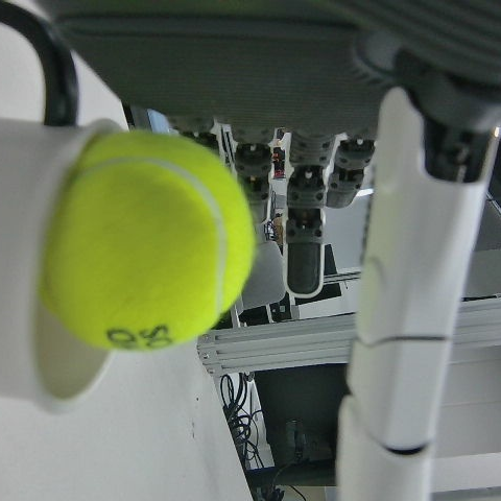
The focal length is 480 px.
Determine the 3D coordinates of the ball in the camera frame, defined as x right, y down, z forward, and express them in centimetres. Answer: (-2.7, 0.2, 12.4)
